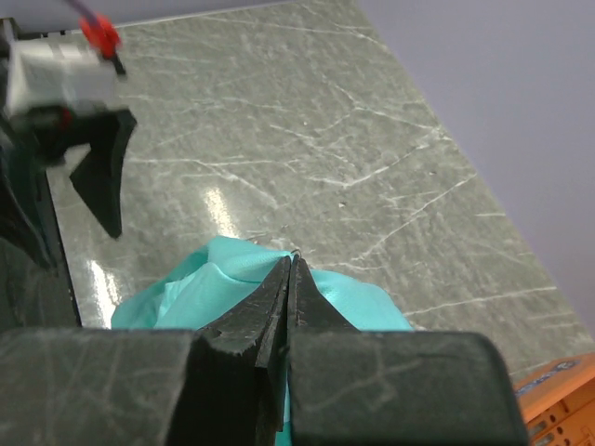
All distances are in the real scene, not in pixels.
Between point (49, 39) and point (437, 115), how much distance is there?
76.2 centimetres

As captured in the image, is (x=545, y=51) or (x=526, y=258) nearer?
(x=545, y=51)

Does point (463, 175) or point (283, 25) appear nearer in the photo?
point (463, 175)

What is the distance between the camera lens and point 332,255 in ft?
1.892

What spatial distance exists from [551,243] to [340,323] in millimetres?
668

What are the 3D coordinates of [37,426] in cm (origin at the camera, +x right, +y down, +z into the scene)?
(-2.1, 1.6, 2.9)

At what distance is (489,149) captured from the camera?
2.185 ft

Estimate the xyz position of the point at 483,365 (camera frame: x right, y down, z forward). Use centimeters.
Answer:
(1.6, 1.3, 3.2)

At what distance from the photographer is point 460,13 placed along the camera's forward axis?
24.94 inches

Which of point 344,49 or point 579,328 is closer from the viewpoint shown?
point 579,328

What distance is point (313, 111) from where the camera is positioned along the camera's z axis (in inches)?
27.38

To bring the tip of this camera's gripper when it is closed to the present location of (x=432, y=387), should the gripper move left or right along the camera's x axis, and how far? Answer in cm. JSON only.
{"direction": "right", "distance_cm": 1.6}

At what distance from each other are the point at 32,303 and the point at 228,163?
0.336 m

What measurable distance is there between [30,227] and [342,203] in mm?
439

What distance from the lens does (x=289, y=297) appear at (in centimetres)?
10.2

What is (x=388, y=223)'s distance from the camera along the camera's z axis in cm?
61.8

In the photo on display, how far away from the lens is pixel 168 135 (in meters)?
0.619

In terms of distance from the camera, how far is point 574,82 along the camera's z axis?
1.666 ft

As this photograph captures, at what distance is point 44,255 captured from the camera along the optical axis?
0.294 meters

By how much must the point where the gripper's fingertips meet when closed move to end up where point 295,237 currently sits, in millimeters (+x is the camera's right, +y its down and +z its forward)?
(-10, 7, 429)

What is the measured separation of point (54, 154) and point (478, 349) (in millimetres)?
369

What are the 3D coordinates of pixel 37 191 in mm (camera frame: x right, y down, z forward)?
(-206, -23, 279)

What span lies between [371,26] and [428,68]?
0.639ft

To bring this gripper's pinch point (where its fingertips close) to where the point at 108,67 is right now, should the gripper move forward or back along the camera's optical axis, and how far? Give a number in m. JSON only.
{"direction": "forward", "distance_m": 0.101}

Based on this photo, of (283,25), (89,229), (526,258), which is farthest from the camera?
(283,25)

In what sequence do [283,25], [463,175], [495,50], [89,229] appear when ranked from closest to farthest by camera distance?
[89,229]
[495,50]
[463,175]
[283,25]

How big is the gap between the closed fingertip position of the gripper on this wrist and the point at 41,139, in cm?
26.0
